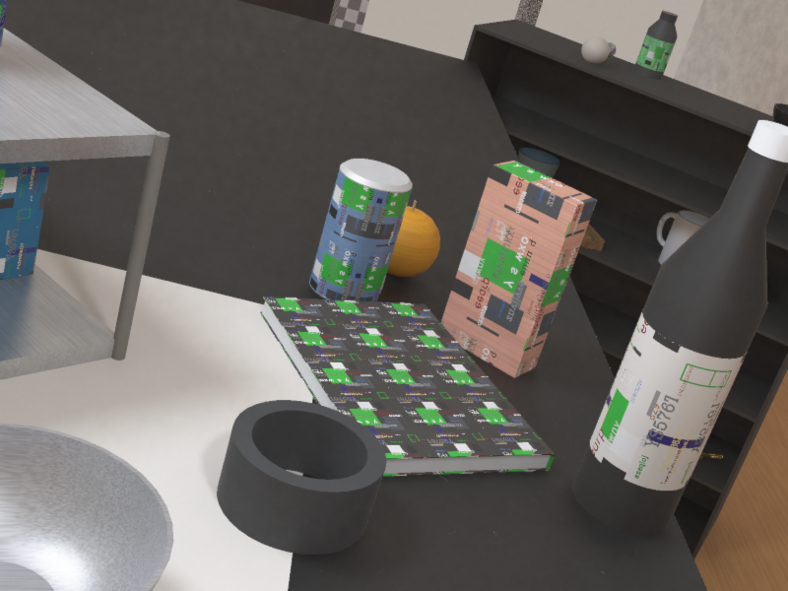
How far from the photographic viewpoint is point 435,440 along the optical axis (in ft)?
2.798

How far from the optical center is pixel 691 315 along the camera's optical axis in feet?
2.545

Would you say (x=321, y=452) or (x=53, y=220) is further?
(x=53, y=220)

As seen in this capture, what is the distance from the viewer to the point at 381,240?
1024 mm

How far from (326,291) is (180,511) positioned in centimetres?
35.5

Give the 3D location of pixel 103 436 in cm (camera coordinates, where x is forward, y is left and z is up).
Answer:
(77.3, 19.2, -9.4)

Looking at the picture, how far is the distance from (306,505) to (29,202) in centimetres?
34.3

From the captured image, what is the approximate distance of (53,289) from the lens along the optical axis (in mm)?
901

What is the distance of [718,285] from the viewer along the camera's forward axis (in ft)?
2.520

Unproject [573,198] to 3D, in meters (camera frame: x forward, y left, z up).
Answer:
(0.962, -0.148, 0.080)

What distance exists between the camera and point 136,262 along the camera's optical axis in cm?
83.0

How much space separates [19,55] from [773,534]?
190.5 centimetres

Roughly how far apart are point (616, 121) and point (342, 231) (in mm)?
1315

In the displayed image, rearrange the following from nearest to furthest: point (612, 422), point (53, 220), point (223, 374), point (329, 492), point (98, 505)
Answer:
point (98, 505), point (329, 492), point (612, 422), point (223, 374), point (53, 220)

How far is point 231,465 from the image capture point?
72.4 cm

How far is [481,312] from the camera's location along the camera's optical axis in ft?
3.350

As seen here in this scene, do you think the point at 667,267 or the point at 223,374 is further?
the point at 223,374

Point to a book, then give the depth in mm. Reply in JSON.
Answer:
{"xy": [405, 386], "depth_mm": 914}
